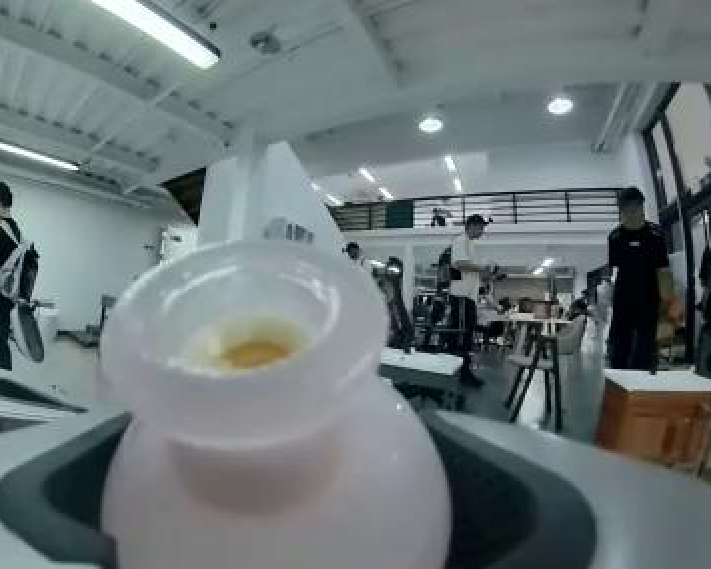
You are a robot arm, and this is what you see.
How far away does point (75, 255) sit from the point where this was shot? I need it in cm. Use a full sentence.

In camera coordinates, point (75, 255) has a depth of 386.2 cm.

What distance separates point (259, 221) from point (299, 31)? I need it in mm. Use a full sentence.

The distance from point (259, 221) to point (299, 31) is 1694 mm.

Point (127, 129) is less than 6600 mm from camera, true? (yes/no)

Yes.

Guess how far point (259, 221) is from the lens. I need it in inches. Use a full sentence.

Along the camera's viewing axis, point (259, 221) is 109.5 in out.

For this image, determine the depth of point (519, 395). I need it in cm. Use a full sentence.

The camera is separated from point (519, 395) by 198.6 cm.

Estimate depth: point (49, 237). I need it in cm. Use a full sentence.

Point (49, 237) has a depth from the camera of 342.4 cm.

